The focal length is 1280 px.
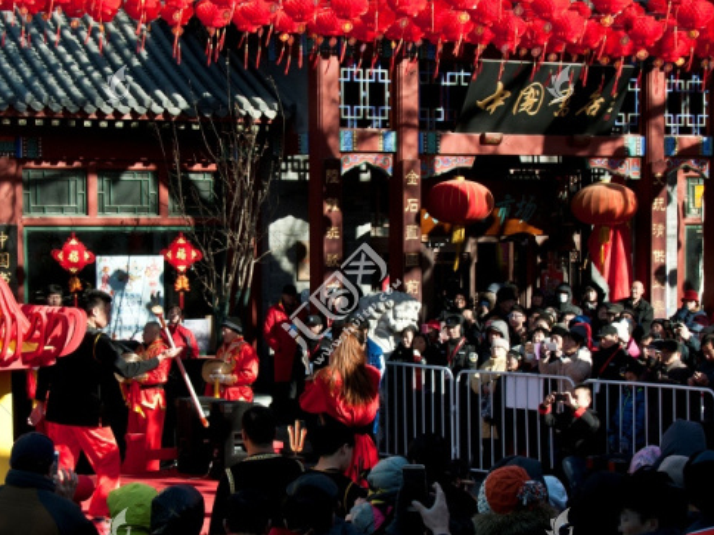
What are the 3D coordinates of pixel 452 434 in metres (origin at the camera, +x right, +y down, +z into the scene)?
(0.80, 1.41, 10.83)

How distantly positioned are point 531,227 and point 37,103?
7.09 metres

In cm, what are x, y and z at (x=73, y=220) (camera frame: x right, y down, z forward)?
(-345, -57, 1557)

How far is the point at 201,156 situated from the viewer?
636 inches

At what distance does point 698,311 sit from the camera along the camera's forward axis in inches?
589

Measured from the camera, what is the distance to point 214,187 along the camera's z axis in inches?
642

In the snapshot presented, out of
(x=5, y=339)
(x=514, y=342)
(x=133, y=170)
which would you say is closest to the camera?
(x=5, y=339)

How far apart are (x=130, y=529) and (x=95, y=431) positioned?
182 inches

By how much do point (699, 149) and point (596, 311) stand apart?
424 centimetres

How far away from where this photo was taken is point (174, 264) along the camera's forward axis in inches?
610

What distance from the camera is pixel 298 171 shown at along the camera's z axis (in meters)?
16.7

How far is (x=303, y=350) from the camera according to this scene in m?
13.4

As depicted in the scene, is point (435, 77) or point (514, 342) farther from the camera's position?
point (435, 77)

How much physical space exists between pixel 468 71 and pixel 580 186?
115 inches

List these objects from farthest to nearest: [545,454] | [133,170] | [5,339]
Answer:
1. [133,170]
2. [545,454]
3. [5,339]

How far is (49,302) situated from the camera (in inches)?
561

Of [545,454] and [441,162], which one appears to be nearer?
[545,454]

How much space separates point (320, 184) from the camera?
15679mm

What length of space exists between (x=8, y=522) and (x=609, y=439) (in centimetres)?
564

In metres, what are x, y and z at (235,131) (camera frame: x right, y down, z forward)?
(-1.51, -1.68, 15.93)

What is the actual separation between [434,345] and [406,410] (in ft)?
2.89

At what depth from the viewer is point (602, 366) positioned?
10.1 m

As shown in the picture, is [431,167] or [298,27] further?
[431,167]
